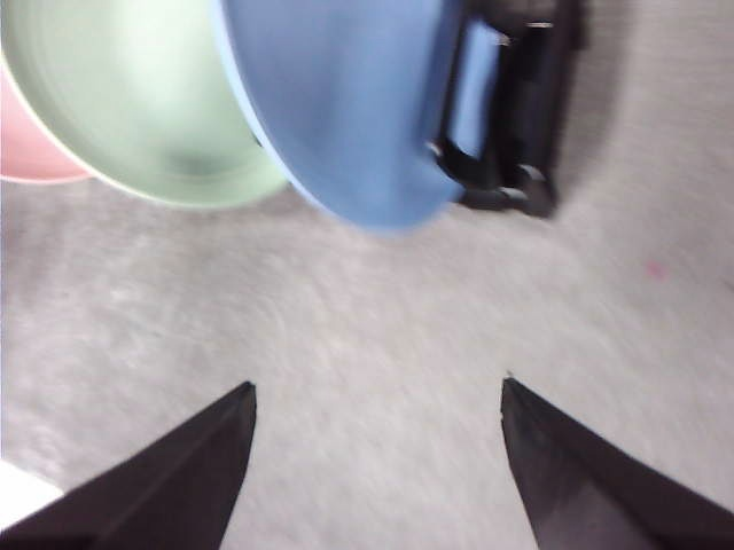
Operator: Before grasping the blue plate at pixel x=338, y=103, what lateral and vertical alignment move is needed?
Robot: left: 1.8cm, up: 5.9cm
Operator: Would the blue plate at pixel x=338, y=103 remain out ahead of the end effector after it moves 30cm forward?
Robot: nope
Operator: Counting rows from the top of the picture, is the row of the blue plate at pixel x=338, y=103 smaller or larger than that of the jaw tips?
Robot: smaller
